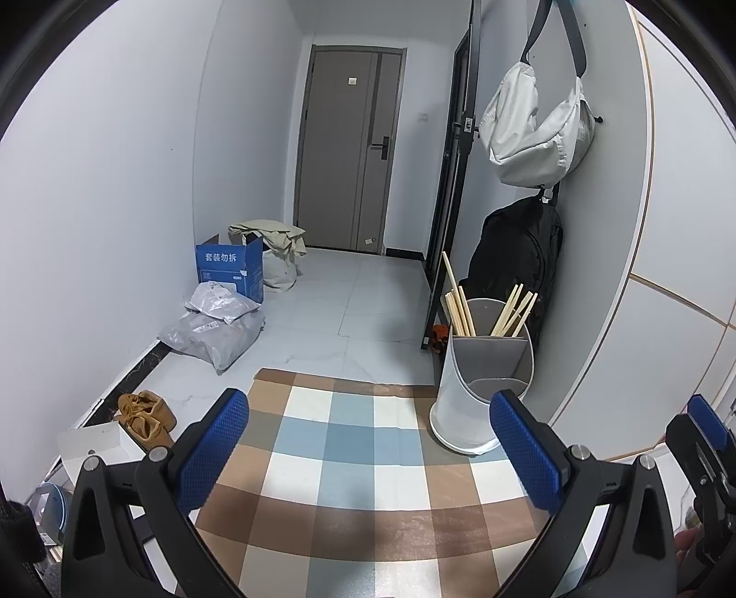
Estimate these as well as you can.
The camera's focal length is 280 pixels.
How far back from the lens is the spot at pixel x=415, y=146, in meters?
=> The depth is 1.966 m.
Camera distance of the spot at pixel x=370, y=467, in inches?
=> Maybe 11.0 in.
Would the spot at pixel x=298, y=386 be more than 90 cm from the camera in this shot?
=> nope
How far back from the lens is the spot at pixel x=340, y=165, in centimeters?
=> 209.4 cm, roughly.
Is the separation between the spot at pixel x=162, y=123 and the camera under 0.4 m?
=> nope
